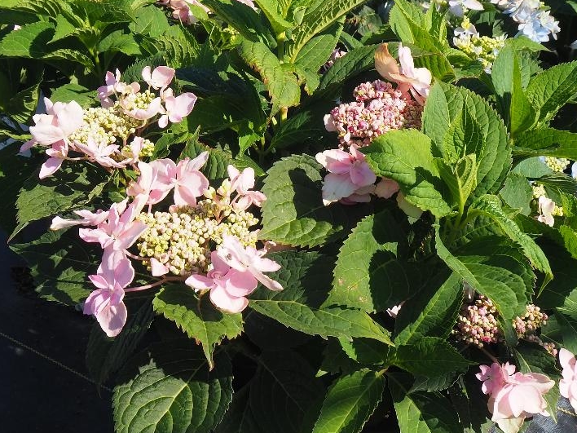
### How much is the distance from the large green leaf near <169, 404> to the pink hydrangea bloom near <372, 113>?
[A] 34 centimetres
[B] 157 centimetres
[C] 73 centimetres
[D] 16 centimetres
[A]

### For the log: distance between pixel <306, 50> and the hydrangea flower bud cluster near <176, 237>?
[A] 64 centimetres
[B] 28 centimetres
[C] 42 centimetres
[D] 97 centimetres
[B]

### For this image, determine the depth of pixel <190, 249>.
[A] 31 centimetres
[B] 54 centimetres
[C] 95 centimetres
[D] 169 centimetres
[C]

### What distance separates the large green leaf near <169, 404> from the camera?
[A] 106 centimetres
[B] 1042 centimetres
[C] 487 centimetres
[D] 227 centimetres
[A]

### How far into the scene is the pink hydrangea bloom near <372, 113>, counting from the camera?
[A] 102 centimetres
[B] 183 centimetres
[A]

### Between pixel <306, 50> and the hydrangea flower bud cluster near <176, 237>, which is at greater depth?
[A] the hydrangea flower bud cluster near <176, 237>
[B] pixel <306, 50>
[B]

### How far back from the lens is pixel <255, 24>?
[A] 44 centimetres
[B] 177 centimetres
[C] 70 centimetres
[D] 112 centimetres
[D]

